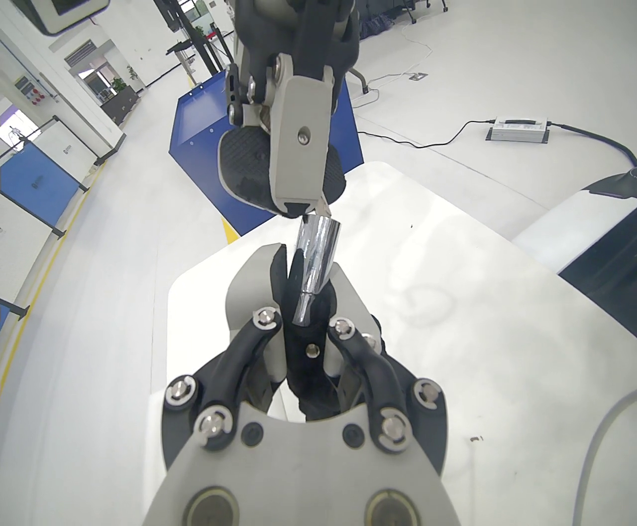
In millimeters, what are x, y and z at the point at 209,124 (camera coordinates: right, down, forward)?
(-202, -305, 497)

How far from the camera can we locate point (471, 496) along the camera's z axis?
0.208 m

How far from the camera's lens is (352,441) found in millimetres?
59

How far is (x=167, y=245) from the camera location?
6.253ft

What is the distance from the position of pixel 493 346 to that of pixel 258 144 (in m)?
0.331

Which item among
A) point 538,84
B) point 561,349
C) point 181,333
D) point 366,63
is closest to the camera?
point 561,349

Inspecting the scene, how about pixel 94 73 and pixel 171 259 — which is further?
pixel 94 73

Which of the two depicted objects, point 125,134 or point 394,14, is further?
point 125,134

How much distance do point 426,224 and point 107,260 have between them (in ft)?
9.052

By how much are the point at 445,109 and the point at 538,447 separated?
2.050 meters

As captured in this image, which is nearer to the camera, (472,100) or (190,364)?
(190,364)

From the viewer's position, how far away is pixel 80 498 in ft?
3.208

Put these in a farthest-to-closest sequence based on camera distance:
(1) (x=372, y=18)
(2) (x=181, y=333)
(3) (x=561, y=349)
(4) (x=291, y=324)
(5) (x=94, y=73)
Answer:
(5) (x=94, y=73) > (1) (x=372, y=18) > (2) (x=181, y=333) > (3) (x=561, y=349) > (4) (x=291, y=324)

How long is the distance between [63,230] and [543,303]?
16.188 feet

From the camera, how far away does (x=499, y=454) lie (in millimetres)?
218

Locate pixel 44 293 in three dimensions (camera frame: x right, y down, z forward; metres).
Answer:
(-2.833, 0.280, 2.405)

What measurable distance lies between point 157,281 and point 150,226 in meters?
0.854

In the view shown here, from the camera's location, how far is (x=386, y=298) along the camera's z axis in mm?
358

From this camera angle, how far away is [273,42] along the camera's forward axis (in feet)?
0.272

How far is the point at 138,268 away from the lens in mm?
1886

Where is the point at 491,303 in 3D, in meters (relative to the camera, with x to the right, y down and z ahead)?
(0.241, 0.047, 0.298)

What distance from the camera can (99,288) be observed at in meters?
1.964

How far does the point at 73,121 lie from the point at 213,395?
6701mm
